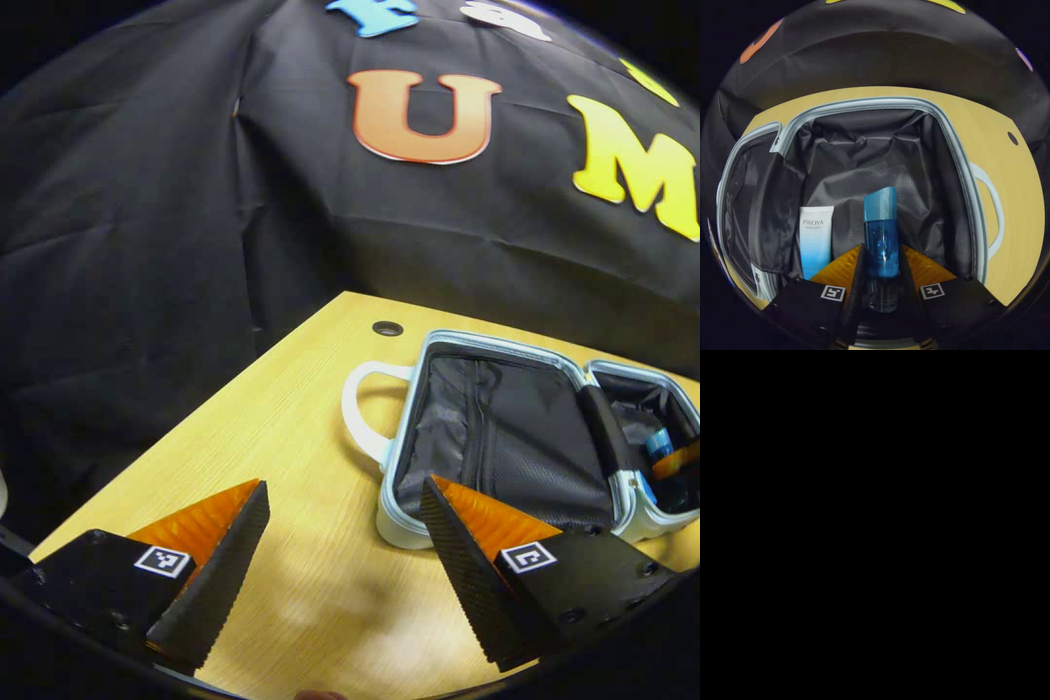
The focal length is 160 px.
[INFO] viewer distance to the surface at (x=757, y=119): 0.40 m
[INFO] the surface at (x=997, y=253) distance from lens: 0.18 m
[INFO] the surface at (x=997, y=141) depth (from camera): 0.30 m
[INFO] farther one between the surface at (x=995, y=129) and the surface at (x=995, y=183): the surface at (x=995, y=129)
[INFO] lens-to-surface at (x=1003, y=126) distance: 0.34 m
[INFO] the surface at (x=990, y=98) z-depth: 0.45 m
